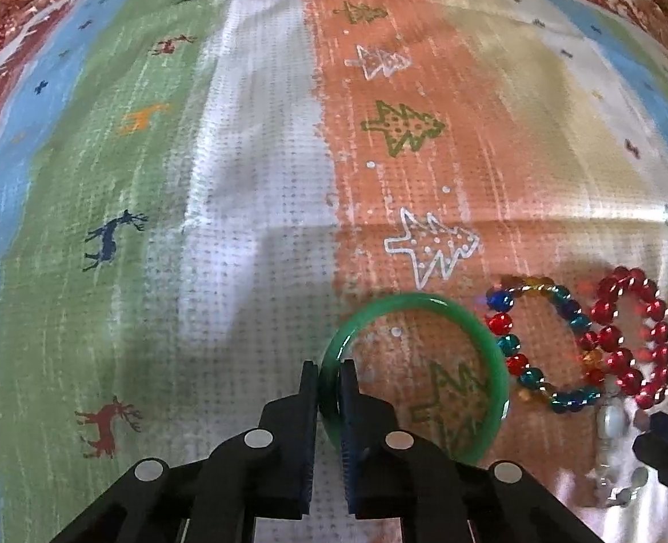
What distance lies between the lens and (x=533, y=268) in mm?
144

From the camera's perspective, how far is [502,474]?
63 millimetres

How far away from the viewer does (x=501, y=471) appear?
63 mm

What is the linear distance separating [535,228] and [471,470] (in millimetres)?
125

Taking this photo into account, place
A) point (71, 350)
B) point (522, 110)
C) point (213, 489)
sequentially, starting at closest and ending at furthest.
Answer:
point (213, 489), point (71, 350), point (522, 110)

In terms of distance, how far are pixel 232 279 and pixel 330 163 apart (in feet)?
0.231

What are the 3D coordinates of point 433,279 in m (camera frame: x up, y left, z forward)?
(-0.003, -0.041, 0.140)

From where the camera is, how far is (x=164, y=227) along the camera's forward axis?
139mm

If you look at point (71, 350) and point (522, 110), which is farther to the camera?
point (522, 110)

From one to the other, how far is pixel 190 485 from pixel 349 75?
20.8 cm

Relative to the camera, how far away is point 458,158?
0.538ft

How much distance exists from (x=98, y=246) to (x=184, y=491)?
12.1 centimetres

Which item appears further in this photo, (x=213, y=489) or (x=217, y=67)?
(x=217, y=67)

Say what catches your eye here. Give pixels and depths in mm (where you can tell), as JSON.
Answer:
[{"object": "patterned cloth", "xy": [218, 231], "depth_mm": 141}, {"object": "green bangle", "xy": [435, 306]}]

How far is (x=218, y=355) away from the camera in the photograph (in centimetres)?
12.1

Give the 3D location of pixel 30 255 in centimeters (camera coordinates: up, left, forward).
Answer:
(1.1, 15.8, 13.2)

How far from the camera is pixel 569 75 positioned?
0.209m

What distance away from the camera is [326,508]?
0.103m
